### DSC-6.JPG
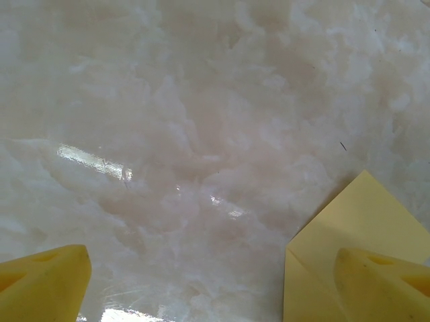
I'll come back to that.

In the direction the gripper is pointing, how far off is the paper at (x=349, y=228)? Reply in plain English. Counting only the direction the gripper points, the paper at (x=349, y=228) is ahead of the jaw tips by 12.0 cm.
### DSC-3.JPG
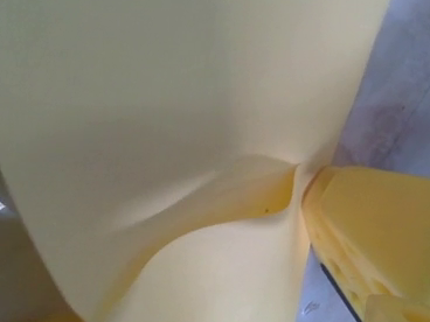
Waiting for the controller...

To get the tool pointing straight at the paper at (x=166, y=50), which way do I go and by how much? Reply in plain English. The end effector points straight at the paper at (x=166, y=50) after shifting 1.7 cm left and 5.3 cm up.
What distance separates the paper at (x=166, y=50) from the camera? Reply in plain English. The distance from the camera to the paper at (x=166, y=50) comes out to 7.4 cm.
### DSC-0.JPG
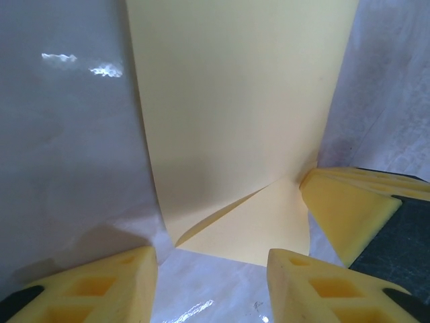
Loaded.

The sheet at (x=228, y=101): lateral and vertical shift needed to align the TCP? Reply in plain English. In the plane normal to the approach direction, the tool must move to align with the sheet at (x=228, y=101) by 0.5 cm right and 5.2 cm up.
